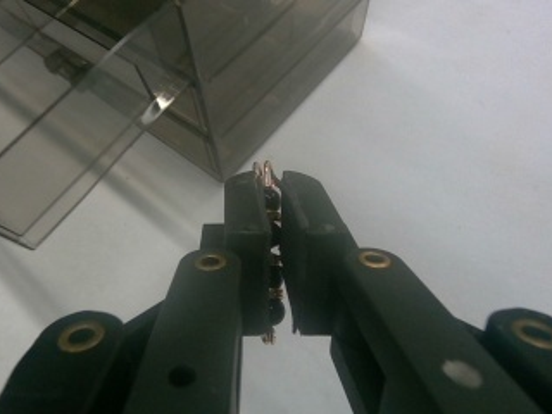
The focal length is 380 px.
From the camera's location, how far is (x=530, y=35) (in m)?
0.235

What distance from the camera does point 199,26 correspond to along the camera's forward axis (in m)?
0.116

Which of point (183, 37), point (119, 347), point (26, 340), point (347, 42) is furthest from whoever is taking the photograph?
point (347, 42)

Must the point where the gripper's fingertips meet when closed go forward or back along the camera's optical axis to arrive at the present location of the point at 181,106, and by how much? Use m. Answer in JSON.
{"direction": "forward", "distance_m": 0.043}

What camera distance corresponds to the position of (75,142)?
106mm

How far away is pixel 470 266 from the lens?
0.564 ft

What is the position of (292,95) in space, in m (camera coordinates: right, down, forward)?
(0.008, -0.059, 0.200)

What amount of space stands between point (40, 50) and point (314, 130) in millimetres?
184

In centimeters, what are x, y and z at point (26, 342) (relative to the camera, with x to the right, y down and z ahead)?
(-11.1, 6.0, 15.7)

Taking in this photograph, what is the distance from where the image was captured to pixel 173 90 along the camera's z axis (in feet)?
0.424

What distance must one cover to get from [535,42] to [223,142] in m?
0.198

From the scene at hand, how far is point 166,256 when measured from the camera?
0.575 ft

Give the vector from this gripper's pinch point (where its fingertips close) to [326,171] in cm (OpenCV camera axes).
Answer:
(2.7, -2.5, 8.3)

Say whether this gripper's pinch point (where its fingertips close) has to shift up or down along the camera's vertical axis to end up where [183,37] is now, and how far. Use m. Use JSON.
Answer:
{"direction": "up", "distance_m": 0.060}

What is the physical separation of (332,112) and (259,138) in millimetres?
46

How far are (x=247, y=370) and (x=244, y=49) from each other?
12.7cm

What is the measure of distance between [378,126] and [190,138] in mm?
101

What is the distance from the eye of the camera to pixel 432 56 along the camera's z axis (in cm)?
23.0

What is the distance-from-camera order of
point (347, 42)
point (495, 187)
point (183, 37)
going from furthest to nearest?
point (347, 42), point (495, 187), point (183, 37)

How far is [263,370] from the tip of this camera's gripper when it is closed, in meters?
0.071

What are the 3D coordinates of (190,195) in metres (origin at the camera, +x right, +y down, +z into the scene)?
(-0.044, -0.006, 0.190)

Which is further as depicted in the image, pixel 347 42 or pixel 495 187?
pixel 347 42

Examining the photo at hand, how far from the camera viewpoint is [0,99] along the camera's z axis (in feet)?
0.738

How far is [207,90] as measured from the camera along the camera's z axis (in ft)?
0.453

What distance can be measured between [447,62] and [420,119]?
0.154 feet

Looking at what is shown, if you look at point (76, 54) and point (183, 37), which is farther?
point (76, 54)

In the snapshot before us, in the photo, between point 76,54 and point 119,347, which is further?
point 76,54
